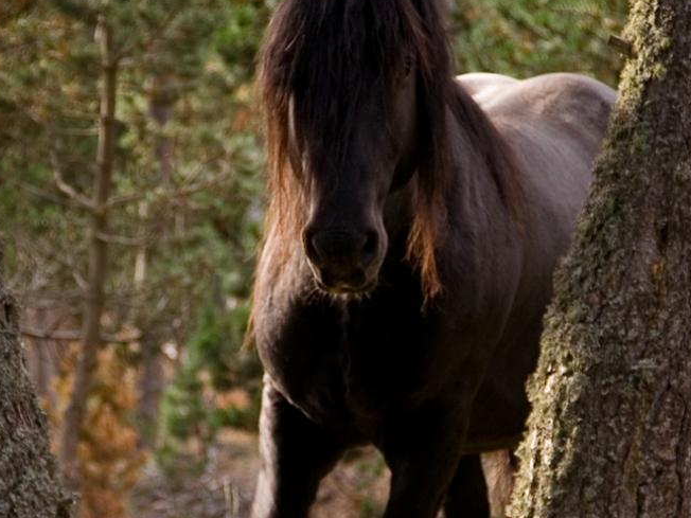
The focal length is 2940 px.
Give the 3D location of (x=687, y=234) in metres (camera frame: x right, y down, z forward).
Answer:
(1.11, -0.08, 9.60)

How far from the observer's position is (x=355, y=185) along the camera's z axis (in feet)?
30.5

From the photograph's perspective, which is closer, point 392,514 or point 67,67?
point 392,514

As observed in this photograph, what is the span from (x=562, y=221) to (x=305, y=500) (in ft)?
9.25

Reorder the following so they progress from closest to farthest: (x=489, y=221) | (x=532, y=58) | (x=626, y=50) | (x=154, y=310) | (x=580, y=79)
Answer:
(x=626, y=50) < (x=489, y=221) < (x=580, y=79) < (x=532, y=58) < (x=154, y=310)

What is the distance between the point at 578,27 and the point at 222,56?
665 cm

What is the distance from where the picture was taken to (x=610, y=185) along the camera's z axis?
986cm

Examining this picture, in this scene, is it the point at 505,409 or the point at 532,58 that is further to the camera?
the point at 532,58

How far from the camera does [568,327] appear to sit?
9820 mm

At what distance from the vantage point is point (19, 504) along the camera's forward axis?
8834 mm

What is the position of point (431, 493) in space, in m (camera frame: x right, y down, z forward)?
(0.33, 0.90, 11.33)

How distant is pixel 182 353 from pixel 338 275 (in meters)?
27.6

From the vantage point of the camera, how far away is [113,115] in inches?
1068

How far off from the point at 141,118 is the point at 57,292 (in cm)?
480

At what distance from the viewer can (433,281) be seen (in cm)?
1084

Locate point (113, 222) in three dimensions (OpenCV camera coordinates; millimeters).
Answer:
(-2619, -408, 33206)

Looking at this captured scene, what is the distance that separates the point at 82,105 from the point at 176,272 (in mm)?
2337

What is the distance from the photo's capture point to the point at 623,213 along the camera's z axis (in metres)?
9.74

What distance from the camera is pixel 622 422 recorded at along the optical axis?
9463 mm

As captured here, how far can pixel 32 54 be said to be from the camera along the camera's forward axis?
27.6m

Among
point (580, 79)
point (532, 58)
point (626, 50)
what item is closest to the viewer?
point (626, 50)

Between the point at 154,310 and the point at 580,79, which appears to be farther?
the point at 154,310

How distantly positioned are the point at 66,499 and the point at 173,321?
2250cm
